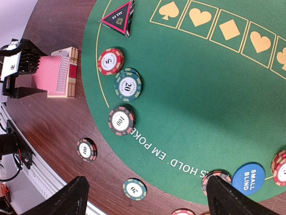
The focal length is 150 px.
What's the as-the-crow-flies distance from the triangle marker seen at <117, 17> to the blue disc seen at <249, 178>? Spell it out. Thirty centimetres.
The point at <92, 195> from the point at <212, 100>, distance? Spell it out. Twenty-six centimetres.
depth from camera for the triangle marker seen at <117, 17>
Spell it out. Twenty-one centimetres.
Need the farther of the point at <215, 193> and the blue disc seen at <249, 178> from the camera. The blue disc seen at <249, 178>.
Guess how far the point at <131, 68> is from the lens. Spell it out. Twenty-one centimetres.
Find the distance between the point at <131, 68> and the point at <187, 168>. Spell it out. Sixteen centimetres.
